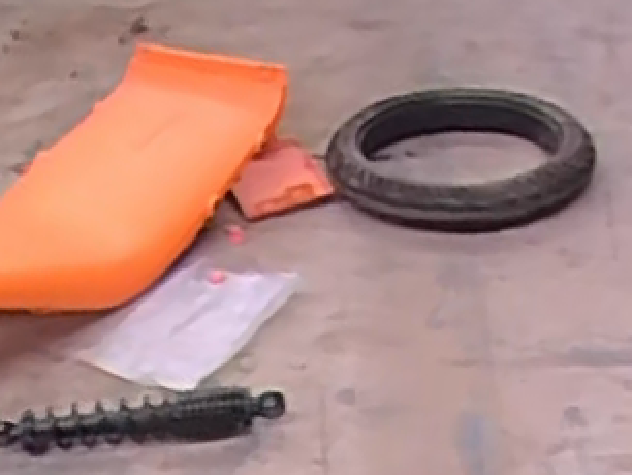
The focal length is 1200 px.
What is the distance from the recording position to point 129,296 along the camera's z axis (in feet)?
4.741

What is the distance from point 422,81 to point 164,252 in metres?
0.885

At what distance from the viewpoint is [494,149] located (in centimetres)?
185.7

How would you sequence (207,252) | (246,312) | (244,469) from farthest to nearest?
(207,252), (246,312), (244,469)

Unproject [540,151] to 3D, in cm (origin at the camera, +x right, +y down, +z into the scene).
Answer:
(34.7, -13.3, 185.6)

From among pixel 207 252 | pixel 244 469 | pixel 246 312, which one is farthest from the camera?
pixel 207 252

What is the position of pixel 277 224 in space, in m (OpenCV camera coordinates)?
(-0.051, -0.018, 1.610)

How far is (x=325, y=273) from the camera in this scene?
4.903 ft

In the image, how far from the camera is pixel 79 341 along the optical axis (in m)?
1.361

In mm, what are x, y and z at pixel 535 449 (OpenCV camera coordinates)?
(217, 209, 1199)

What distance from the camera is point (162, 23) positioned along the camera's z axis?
2.496m

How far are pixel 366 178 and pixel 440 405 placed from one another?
412 mm

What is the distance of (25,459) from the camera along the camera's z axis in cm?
118.6

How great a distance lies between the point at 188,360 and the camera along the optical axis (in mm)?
1327

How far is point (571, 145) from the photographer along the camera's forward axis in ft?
5.645

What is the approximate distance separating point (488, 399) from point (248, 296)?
319 mm

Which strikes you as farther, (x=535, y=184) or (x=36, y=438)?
(x=535, y=184)

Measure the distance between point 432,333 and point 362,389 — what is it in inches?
6.08

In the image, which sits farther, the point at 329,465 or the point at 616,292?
the point at 616,292

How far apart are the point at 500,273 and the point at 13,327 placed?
611mm

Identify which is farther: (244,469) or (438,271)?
(438,271)

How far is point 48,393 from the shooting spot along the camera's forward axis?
51.49 inches

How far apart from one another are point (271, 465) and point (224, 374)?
15.6cm
